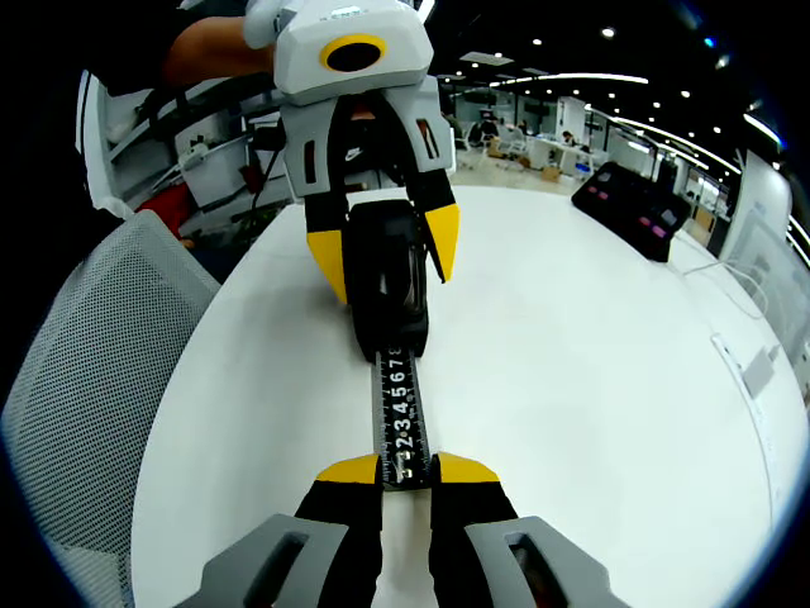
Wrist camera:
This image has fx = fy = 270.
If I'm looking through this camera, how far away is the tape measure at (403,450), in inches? About 4.6 inches.
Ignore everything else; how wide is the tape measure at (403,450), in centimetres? About 2.3 centimetres.
